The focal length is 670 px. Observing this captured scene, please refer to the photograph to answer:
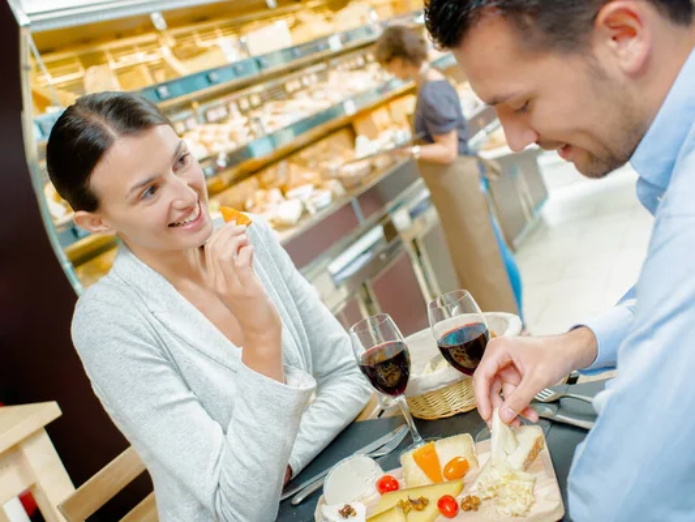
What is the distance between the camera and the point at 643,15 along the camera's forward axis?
79 cm

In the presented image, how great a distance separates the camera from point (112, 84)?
10.0 ft

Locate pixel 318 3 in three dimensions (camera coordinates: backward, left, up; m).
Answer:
(-4.92, 0.21, 1.90)

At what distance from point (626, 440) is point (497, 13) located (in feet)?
1.77

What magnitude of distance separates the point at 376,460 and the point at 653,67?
797 mm

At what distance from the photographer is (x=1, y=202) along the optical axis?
106 inches

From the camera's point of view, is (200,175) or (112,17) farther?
(112,17)

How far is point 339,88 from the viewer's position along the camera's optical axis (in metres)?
4.47

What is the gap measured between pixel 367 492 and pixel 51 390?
231 centimetres

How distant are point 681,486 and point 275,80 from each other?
379 centimetres

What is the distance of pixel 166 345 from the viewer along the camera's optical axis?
4.99 ft

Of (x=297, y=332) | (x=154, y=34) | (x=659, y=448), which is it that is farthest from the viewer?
(x=154, y=34)

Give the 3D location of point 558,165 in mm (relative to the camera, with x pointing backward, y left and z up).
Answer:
(-7323, -2304, 1045)

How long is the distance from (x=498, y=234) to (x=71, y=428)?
2.56 meters

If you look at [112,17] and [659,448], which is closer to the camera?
[659,448]

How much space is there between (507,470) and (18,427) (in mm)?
1808

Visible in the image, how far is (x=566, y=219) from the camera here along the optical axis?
598cm

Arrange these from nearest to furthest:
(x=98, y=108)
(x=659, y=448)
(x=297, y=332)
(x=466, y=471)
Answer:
(x=659, y=448) → (x=466, y=471) → (x=98, y=108) → (x=297, y=332)

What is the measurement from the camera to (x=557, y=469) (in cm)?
99

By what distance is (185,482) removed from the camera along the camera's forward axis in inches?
53.1

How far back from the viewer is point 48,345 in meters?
2.87

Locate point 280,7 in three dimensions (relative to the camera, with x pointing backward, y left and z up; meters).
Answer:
(-4.46, 0.44, 1.69)
